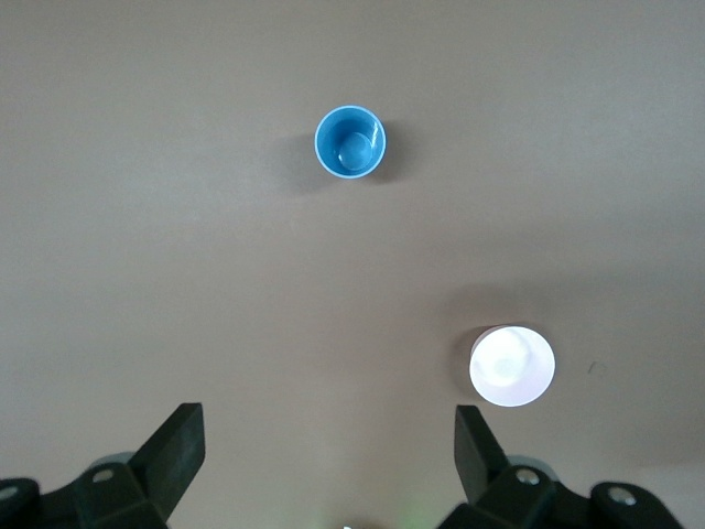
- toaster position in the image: Toaster not visible.
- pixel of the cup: [350, 142]
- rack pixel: Not in this picture.
